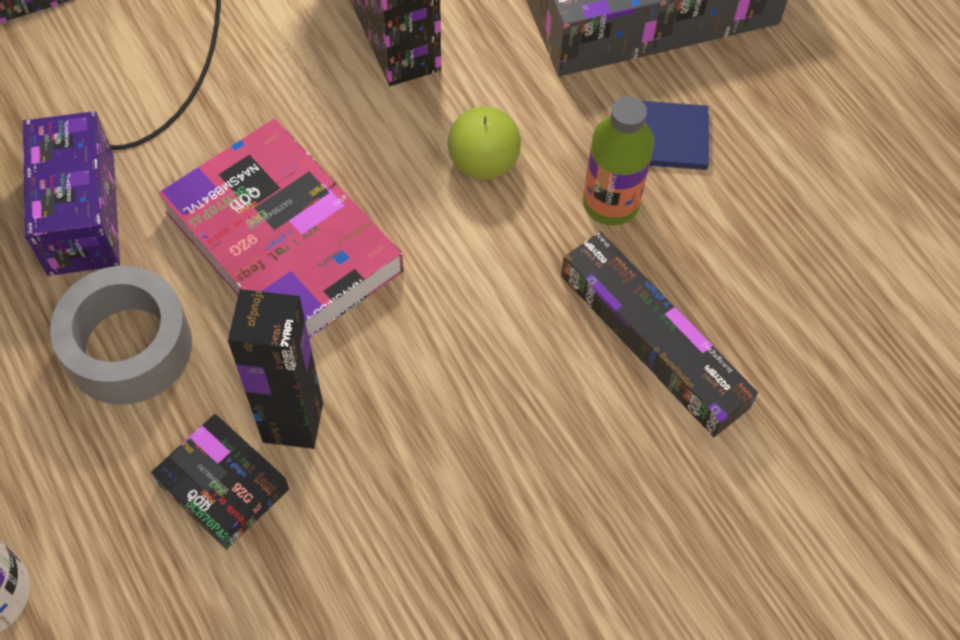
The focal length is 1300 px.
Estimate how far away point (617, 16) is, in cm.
125.7
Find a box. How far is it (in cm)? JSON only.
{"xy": [70, 193], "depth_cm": 115.4}
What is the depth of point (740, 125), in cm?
129.0
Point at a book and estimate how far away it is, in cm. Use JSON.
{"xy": [282, 226], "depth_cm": 118.8}
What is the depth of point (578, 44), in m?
1.277
